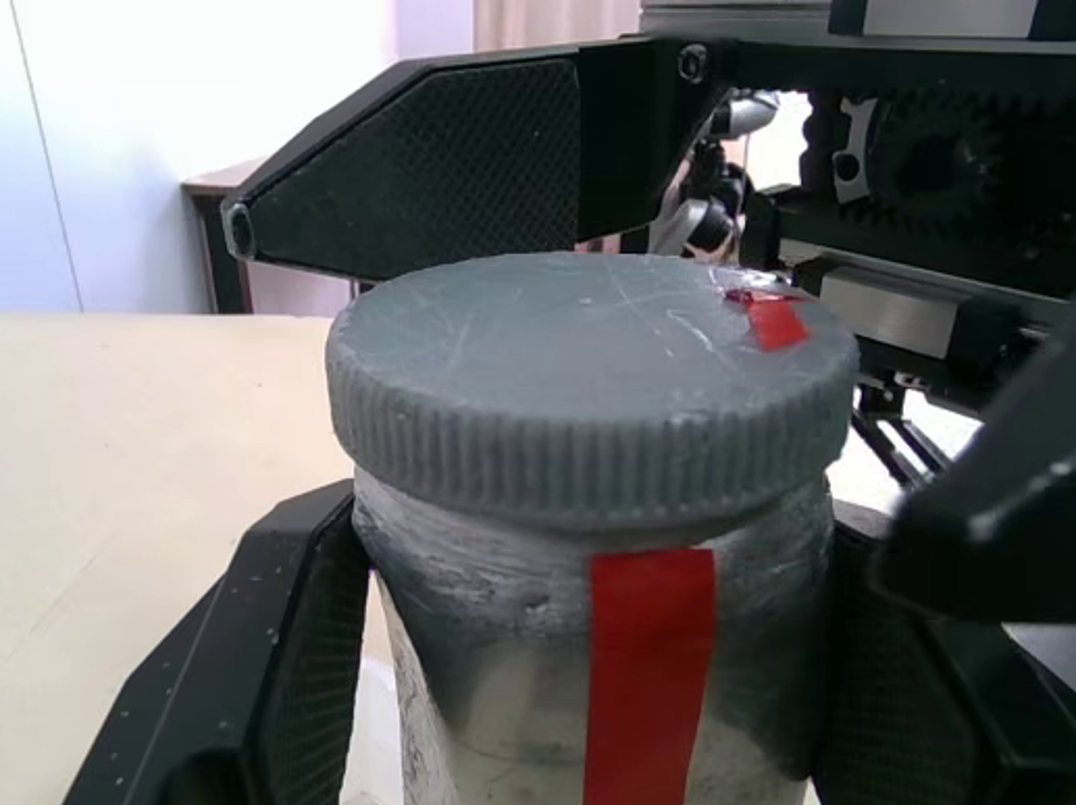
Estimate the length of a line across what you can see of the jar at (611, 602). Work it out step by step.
Actual span ≈ 4.1 cm
Edges: (388, 602), (825, 602)
Span in the image = 825 - 388 = 437 px
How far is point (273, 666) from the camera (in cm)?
6.4
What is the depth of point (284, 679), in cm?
6.5
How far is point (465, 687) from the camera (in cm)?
7.3
